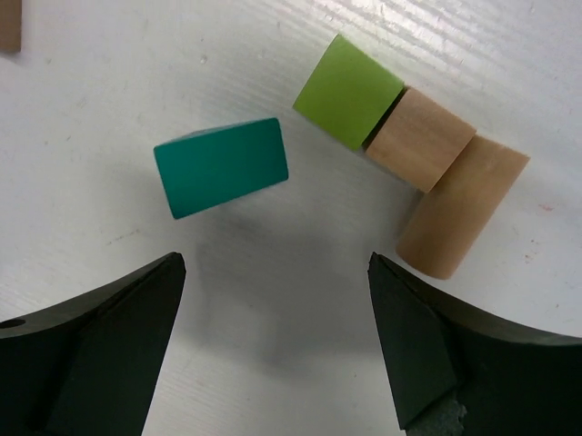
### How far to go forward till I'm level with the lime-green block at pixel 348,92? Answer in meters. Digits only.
0.017

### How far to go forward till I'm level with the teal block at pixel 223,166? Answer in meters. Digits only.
0.017

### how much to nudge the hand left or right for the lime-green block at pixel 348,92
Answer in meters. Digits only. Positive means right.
0.024

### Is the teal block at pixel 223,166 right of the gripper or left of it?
left

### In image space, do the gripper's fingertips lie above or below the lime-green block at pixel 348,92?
below

